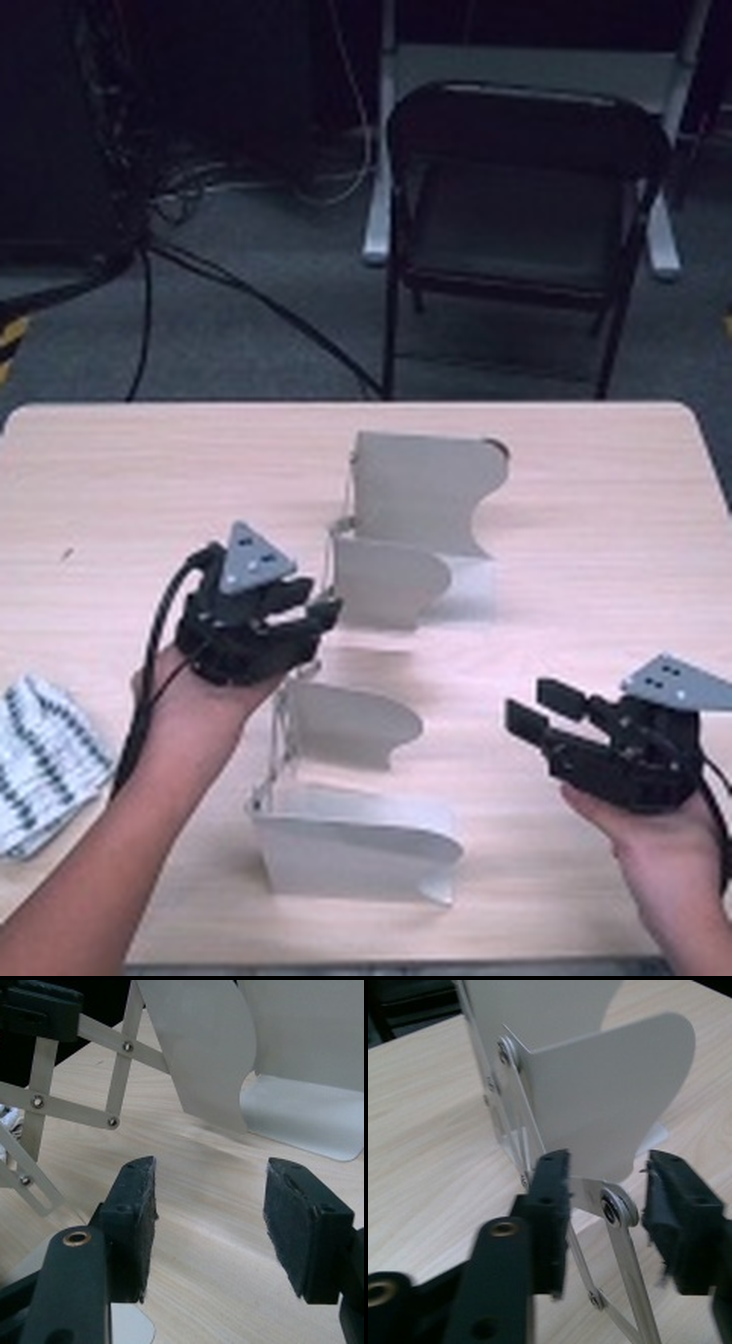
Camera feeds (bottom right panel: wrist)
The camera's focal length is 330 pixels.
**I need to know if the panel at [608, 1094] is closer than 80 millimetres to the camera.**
No.

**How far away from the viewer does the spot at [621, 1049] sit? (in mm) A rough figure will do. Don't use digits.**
One hundred forty-two millimetres.

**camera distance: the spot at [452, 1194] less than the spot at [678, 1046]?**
No.

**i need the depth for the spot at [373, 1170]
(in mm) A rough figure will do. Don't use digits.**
Two hundred ninety-two millimetres.

